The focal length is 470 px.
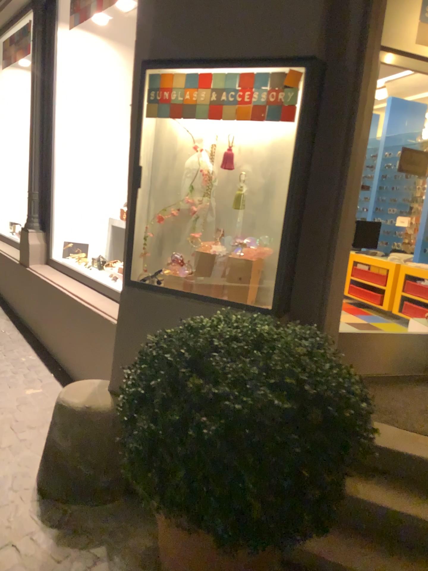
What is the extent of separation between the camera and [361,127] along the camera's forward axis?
2.07 metres

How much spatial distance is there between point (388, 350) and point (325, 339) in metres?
1.53

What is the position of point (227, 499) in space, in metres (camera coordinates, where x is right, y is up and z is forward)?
(0.04, -0.55, 1.16)

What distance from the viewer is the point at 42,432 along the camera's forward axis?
97.5 inches

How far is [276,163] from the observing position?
1.92m

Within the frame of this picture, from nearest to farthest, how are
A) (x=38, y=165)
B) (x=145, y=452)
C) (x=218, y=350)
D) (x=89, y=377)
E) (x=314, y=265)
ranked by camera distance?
1. (x=145, y=452)
2. (x=218, y=350)
3. (x=314, y=265)
4. (x=89, y=377)
5. (x=38, y=165)

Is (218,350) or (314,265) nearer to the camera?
(218,350)

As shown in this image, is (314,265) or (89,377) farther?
(89,377)

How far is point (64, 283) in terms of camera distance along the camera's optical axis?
338 centimetres

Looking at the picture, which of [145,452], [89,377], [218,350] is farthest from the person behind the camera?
[89,377]

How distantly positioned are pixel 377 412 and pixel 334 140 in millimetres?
1595

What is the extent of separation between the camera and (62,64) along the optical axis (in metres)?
3.71

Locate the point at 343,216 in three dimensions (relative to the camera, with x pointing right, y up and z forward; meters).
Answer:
(0.56, 0.27, 2.03)

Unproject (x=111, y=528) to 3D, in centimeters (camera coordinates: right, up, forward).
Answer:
(-41, -101, 191)

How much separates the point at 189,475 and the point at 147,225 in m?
1.29

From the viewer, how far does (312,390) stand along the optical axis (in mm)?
1304

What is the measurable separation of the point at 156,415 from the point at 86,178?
10.5 feet

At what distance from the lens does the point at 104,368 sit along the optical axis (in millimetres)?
2818

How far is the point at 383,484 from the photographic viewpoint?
2143 millimetres

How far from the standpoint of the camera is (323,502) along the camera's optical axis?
1326 mm

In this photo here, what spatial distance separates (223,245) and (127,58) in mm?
2778

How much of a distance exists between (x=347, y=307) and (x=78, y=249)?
234 cm

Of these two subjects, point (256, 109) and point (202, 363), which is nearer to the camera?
point (202, 363)
